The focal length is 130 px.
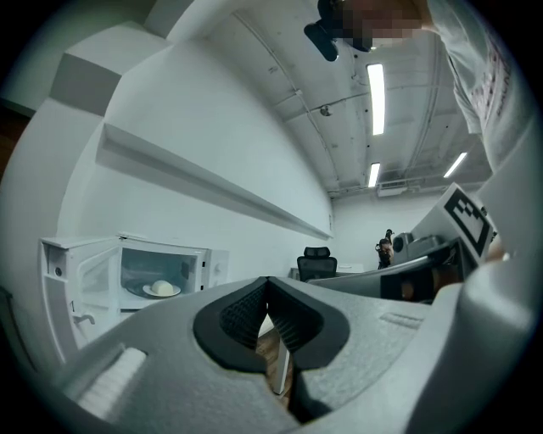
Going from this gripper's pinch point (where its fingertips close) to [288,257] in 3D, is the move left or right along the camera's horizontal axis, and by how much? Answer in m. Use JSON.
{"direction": "right", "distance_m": 0.302}

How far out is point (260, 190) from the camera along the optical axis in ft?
3.814

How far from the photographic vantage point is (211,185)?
93.4 centimetres

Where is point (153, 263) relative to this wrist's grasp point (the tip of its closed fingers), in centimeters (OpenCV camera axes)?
(-59.4, 19.7, 39.8)

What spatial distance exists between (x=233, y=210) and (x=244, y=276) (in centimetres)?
61.1

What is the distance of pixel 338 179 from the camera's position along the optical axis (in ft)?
11.437

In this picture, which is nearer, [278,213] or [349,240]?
[278,213]

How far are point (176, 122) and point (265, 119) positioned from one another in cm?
121.3

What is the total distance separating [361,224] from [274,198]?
13.085ft

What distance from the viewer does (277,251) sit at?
1.590m

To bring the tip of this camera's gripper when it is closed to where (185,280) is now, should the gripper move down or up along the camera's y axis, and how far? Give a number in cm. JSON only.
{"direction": "down", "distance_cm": 25.9}

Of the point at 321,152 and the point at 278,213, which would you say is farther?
the point at 321,152

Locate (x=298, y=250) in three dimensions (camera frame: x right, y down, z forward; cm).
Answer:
(51.5, 60.4, 208.7)

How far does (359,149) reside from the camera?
8.301 feet

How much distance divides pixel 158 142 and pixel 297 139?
2.456 m

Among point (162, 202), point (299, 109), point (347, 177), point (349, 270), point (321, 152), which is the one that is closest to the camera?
point (162, 202)

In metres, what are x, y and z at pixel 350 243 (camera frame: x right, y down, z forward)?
(2.838, 0.989, 3.875)

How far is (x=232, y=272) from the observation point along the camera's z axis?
99.9 centimetres

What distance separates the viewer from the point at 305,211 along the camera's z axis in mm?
2137

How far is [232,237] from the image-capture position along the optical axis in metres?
1.043

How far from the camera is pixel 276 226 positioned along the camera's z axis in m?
1.613

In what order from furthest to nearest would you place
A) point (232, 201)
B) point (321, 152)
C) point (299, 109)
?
point (321, 152)
point (299, 109)
point (232, 201)

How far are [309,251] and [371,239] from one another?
10.921 feet

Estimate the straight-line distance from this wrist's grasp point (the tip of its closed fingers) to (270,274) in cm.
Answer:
143.9

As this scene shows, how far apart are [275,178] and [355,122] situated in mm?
2206

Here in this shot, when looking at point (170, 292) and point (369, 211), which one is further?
point (369, 211)

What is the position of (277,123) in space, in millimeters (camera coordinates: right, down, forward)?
(155, -1398, 1704)
